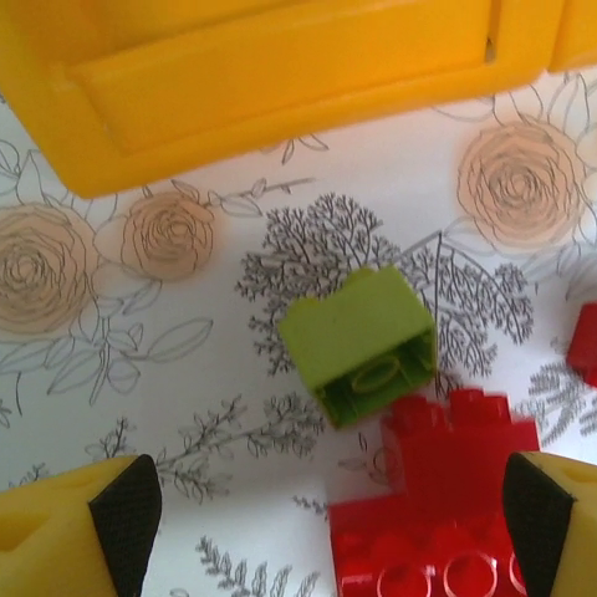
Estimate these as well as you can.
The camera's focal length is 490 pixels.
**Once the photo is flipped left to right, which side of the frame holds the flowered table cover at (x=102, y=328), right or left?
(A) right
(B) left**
A

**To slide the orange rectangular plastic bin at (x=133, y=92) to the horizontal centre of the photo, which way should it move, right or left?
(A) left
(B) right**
B

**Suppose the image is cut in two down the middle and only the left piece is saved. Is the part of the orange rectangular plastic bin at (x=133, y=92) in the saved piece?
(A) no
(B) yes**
B

